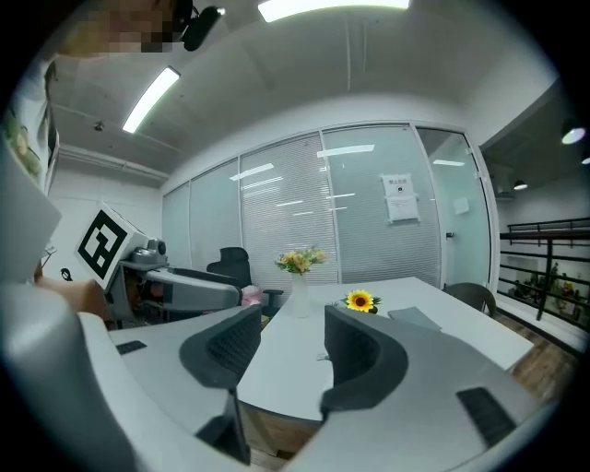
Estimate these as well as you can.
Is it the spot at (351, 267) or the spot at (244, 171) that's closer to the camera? spot at (351, 267)
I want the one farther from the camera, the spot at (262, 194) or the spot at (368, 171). spot at (262, 194)
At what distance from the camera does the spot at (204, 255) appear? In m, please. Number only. 1.85
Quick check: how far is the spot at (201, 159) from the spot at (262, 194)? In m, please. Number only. 1.48
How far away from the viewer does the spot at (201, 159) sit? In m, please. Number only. 1.93
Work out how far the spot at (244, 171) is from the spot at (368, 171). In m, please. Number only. 1.47
